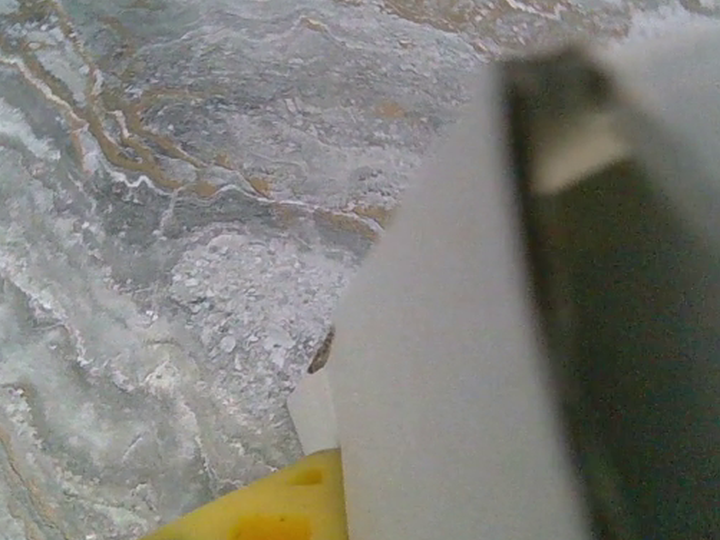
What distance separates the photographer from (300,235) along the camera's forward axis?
156mm

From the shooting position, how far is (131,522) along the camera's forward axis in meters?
0.122

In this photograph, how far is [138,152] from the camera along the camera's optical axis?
0.156m

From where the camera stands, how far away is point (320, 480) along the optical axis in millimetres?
80

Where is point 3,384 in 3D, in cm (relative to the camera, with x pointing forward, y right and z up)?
(12.7, -8.3, -2.7)

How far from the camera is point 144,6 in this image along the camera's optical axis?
0.175m

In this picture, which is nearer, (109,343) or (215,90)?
(109,343)

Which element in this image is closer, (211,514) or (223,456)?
(211,514)

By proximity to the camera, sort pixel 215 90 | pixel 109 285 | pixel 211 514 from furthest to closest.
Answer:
pixel 215 90 → pixel 109 285 → pixel 211 514

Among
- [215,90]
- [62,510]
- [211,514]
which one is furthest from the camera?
[215,90]

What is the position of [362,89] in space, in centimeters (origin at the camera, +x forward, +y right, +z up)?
(17.8, 0.1, 5.7)

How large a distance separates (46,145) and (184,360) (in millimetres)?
72

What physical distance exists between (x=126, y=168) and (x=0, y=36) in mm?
58

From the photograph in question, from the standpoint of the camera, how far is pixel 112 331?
0.448ft

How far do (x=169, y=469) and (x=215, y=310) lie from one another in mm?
39

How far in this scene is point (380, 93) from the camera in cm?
17.9

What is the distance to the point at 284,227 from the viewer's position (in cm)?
15.6

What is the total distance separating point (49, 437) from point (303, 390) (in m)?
0.059

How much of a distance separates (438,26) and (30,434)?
0.568 ft

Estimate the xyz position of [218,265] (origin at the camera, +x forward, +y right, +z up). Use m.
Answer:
(0.148, -0.037, 0.001)

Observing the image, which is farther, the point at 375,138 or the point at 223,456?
the point at 375,138

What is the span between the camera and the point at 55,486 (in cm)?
12.2

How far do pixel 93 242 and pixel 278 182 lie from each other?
0.052 meters
